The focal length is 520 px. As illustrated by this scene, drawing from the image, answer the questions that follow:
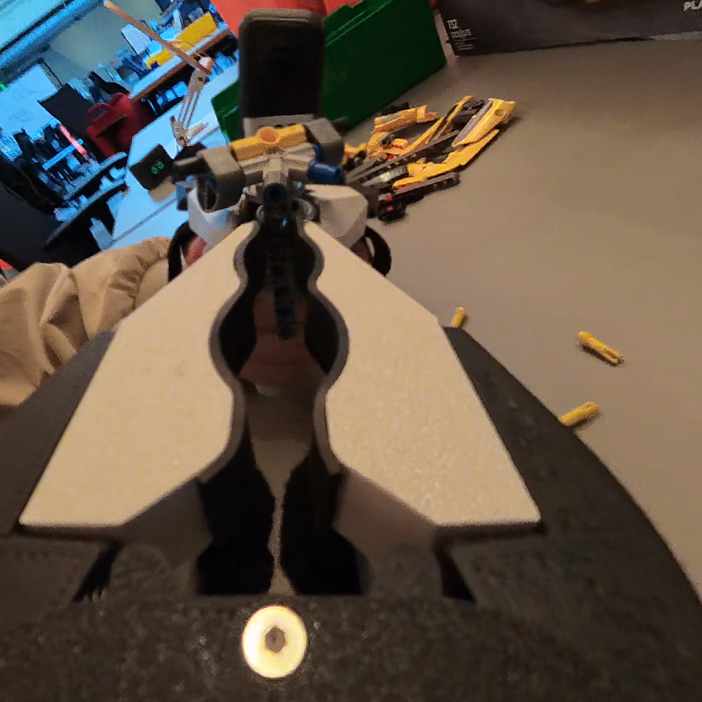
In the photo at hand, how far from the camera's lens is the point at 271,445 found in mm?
308

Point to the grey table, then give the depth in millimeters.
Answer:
(671, 266), 266 millimeters

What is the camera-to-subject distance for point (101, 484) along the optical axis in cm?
6.7

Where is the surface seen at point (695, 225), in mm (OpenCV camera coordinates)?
(166, -64, 275)

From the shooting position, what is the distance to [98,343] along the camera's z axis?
0.287 ft

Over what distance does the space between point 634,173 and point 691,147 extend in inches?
1.22

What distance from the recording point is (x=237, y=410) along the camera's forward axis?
0.079 metres

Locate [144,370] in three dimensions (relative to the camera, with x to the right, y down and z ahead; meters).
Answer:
(-0.035, 0.003, 0.084)

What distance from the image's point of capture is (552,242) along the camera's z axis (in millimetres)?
315

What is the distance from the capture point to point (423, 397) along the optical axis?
8.5 centimetres

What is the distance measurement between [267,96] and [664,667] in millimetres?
273

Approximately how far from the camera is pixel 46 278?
379 mm

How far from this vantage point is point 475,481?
0.074m

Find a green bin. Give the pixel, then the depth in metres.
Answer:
(376, 52), 0.576 metres

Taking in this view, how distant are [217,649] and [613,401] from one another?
0.708 feet
